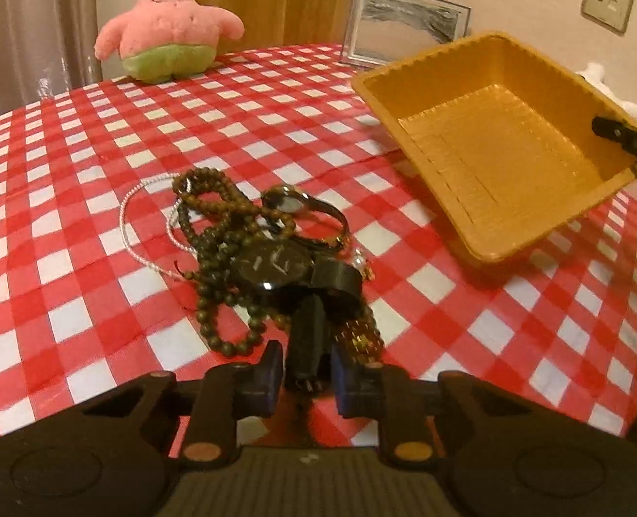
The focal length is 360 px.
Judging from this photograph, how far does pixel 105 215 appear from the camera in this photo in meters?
0.252

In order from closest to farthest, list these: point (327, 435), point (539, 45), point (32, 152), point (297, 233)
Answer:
point (327, 435), point (297, 233), point (32, 152), point (539, 45)

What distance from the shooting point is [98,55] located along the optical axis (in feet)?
1.359

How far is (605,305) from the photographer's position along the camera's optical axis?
242 mm

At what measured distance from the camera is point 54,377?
0.500ft

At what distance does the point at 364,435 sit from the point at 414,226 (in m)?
0.178

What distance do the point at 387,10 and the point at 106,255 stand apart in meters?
0.611

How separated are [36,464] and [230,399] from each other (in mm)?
48

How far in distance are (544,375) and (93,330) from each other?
0.283m

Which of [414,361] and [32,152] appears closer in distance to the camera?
[414,361]

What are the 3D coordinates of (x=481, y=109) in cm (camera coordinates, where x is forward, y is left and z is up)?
(36.1, -18.9, 17.2)

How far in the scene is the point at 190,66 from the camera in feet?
1.597

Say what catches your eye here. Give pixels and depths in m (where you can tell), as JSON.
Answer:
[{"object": "black watch", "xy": [276, 264], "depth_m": 0.196}, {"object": "brown bead necklace", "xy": [217, 240]}, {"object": "thin bracelet watch", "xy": [304, 206]}, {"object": "white chain", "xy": [135, 226]}, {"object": "pink starfish plush", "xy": [169, 27], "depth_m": 0.414}]

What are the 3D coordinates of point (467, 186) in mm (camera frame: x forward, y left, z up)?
(309, -137, 66)

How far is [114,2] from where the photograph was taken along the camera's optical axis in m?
0.600

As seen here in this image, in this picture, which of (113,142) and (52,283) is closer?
(52,283)

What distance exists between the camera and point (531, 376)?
193 millimetres

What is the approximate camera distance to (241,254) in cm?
20.4
